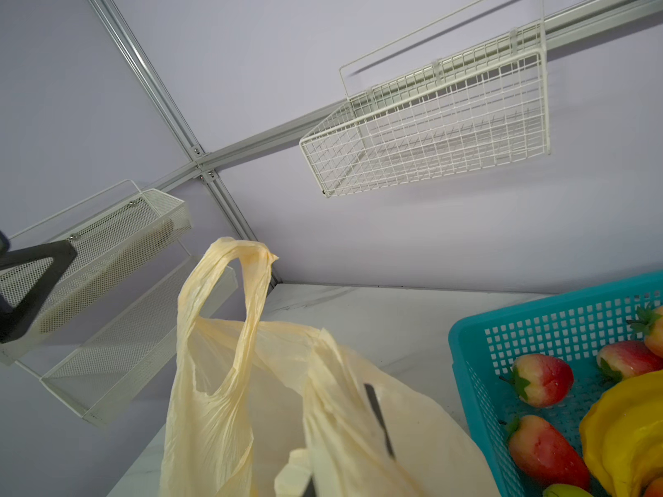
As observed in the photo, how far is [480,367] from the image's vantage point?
0.385 meters

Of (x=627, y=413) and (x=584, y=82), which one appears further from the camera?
(x=584, y=82)

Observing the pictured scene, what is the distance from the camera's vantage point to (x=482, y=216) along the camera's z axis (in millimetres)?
470

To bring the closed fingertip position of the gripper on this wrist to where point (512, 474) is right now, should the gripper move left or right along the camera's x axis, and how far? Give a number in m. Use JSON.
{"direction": "right", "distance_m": 0.186}

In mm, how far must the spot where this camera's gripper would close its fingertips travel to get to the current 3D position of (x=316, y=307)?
647

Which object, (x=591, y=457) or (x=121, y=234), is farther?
(x=121, y=234)

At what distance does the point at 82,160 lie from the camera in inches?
23.24

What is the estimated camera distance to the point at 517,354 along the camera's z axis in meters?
0.379

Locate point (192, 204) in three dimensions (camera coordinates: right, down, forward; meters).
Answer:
(-0.359, -0.109, 0.753)

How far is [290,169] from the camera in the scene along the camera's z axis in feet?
2.073

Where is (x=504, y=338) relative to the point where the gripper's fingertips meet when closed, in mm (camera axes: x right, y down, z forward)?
(235, 69, 279)

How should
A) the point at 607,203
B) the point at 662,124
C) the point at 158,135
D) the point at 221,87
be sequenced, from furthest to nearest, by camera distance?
the point at 158,135
the point at 221,87
the point at 607,203
the point at 662,124

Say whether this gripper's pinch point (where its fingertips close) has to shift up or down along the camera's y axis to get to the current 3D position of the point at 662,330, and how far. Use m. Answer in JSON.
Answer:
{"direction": "down", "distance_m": 0.038}

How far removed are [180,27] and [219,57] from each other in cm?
9.3

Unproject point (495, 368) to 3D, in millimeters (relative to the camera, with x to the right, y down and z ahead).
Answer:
(240, 164, 393)

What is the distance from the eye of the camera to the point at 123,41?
628 millimetres

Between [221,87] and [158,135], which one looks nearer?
[221,87]

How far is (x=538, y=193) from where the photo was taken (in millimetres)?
403

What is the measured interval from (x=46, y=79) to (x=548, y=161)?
0.879 metres

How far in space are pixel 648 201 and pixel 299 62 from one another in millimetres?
549

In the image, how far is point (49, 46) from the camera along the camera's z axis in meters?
0.557

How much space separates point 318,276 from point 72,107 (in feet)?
2.049

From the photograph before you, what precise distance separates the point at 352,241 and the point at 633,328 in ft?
1.593

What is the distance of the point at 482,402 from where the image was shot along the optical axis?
326 millimetres

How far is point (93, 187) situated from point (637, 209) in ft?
3.090

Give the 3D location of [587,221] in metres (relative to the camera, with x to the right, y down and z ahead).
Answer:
(0.388, -0.038, 0.391)

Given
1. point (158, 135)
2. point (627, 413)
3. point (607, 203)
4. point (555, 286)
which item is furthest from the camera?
point (158, 135)
